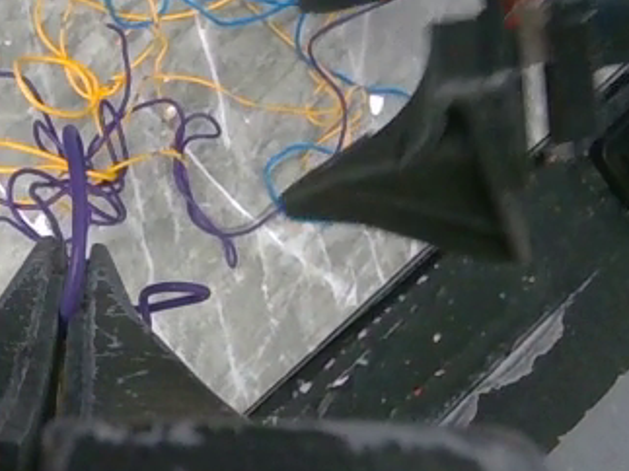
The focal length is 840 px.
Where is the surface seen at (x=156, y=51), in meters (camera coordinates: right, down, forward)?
(-0.073, -0.086, 0.385)

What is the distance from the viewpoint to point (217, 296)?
403mm

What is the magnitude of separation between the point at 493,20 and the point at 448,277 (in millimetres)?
265

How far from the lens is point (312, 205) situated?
0.946ft

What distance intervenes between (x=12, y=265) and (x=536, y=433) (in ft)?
0.916

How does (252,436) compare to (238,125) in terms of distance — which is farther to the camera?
(238,125)

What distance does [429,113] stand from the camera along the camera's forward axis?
0.710 feet

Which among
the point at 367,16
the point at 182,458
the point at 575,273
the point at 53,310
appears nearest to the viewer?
the point at 182,458

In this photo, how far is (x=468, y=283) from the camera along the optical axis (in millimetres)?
459

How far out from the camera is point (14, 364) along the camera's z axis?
86mm

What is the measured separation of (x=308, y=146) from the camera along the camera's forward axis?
0.419m

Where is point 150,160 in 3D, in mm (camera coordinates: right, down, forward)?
(-76, -34, 386)

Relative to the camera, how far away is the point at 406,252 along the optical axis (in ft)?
1.458

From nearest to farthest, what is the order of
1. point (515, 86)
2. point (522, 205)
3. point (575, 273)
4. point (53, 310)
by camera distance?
point (53, 310), point (515, 86), point (522, 205), point (575, 273)

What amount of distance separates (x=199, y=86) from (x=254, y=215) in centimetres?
6.7

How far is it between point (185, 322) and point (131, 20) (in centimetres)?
14.4

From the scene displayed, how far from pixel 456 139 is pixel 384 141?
27 mm

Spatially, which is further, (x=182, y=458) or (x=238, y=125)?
(x=238, y=125)

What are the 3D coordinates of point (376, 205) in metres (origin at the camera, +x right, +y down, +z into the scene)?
(0.018, -0.010, 0.279)

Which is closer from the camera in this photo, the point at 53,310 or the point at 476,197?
the point at 53,310

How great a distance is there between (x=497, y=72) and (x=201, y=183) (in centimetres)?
22.2

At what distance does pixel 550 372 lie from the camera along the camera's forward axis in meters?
0.476

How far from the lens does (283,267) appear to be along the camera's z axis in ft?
1.368
